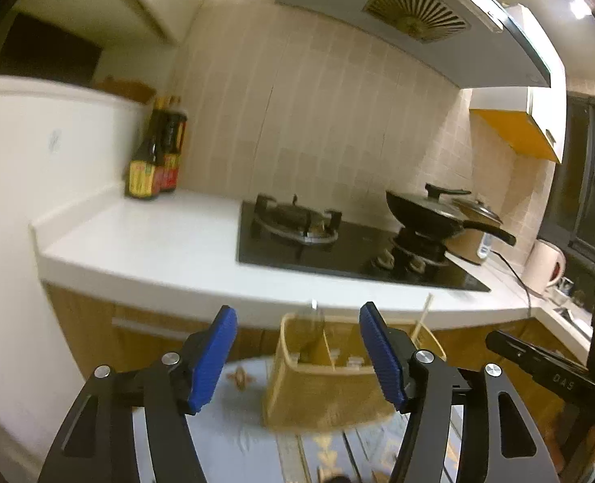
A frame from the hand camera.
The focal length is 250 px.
Compare the depth of point (133, 317) and point (346, 225); which is closer to the camera?
Should be point (133, 317).

Which object lies further away from the lens, point (478, 337) or point (386, 431)?
Point (478, 337) is more distant.

How far from the camera would you say point (386, 305) is?
The depth is 15.0 inches.

What is the depth value of point (272, 100)?
I'd estimate 29.0 inches.

